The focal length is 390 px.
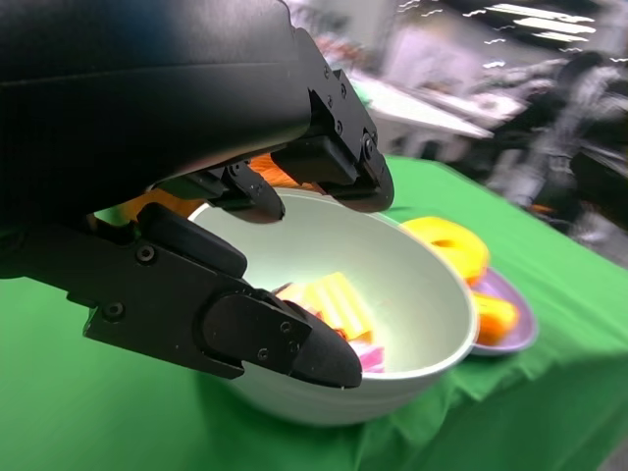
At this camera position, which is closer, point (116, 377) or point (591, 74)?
point (116, 377)

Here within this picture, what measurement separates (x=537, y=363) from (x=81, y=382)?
391 mm

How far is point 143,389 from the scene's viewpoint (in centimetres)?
24.3

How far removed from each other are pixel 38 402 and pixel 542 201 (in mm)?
3120

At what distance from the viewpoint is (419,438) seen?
0.273 metres

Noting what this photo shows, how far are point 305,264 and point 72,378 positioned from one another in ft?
0.626

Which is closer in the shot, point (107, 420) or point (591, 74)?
point (107, 420)

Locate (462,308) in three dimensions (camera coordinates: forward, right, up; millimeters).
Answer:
(271, 100, -51)

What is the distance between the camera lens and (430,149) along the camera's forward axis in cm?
152.7

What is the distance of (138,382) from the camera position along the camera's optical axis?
246 millimetres

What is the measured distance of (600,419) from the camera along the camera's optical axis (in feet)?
1.519

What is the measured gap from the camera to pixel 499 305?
349mm

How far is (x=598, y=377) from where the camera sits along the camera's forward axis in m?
0.428

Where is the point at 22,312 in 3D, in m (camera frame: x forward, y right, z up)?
(0.263, -0.206, -0.053)

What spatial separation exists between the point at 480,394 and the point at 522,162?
2668mm

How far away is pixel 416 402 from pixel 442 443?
35mm

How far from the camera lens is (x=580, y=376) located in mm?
410

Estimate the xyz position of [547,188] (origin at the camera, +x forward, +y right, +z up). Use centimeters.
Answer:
(272.6, 161.3, 33.8)

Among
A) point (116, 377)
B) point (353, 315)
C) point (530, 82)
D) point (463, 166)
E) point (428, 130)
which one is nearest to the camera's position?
point (116, 377)

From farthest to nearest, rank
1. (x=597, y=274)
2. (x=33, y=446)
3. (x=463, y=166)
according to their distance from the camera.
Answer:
(x=463, y=166), (x=597, y=274), (x=33, y=446)

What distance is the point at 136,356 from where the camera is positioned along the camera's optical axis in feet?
0.856

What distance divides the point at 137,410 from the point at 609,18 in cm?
302.8
